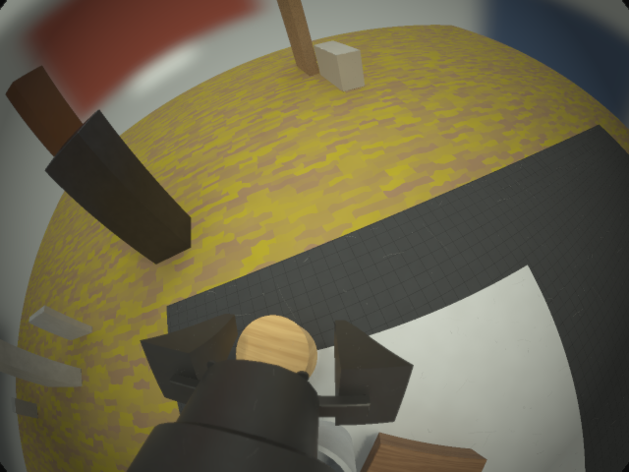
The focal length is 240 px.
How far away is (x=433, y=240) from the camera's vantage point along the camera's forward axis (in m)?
0.227

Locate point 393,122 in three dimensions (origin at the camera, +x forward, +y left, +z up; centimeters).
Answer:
(141.1, -52.2, 74.9)

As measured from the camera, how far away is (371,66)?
2035 millimetres

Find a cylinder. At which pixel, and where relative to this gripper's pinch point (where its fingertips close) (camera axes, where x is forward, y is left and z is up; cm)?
(278,344), offset (3.5, 0.9, -2.9)

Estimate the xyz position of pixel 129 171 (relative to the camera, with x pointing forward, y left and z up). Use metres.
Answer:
(0.822, 0.821, 0.285)

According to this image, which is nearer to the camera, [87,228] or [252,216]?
[252,216]

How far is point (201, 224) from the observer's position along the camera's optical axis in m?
1.282

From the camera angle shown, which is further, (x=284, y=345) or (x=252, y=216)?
(x=252, y=216)

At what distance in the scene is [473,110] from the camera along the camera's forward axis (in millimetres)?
1358

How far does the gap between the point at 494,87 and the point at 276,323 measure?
2.655 meters

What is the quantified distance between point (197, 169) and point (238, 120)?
626 mm

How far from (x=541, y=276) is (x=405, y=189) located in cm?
99.1

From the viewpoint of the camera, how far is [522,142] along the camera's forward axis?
111.1 cm

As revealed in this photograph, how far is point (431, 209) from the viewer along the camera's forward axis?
246 millimetres

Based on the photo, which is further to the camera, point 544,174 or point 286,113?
point 286,113

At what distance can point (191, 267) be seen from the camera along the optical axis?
1135 mm

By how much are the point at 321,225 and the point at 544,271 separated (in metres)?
0.951

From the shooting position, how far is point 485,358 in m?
0.155
